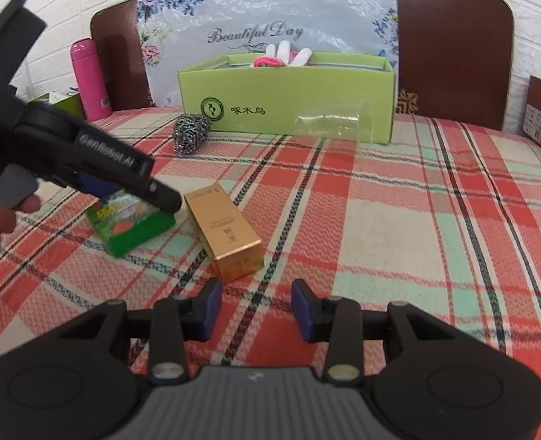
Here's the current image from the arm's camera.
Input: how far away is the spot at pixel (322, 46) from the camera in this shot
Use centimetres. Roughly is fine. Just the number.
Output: 42
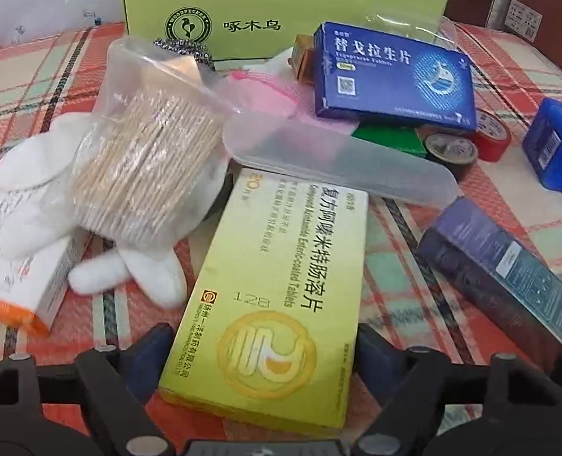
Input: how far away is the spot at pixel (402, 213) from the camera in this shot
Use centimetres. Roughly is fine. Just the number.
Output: 21
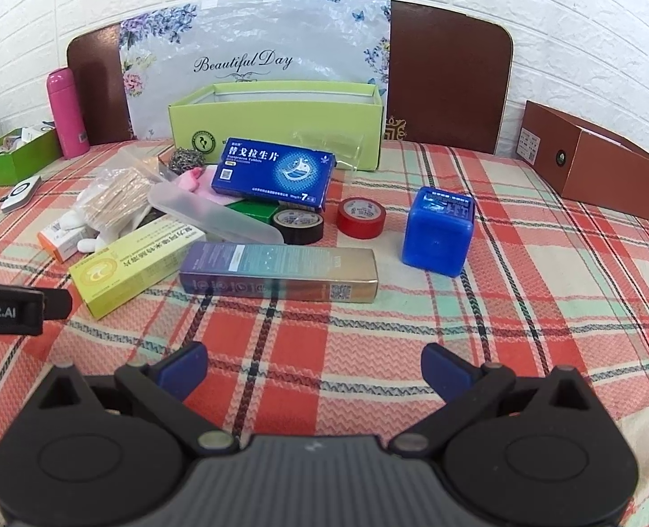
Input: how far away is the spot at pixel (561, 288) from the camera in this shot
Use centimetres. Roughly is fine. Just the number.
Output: 26
